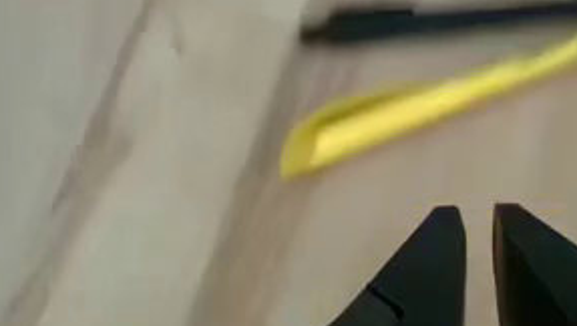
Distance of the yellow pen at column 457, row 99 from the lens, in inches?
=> 8.2 inches.
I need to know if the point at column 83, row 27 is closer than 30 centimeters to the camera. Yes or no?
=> Yes.
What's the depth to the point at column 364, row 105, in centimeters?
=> 20.8 centimeters.
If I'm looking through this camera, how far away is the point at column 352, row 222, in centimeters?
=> 20.6 centimeters.
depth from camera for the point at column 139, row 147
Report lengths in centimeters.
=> 20.5 centimeters.
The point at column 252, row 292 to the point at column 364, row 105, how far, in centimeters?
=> 6.6 centimeters.
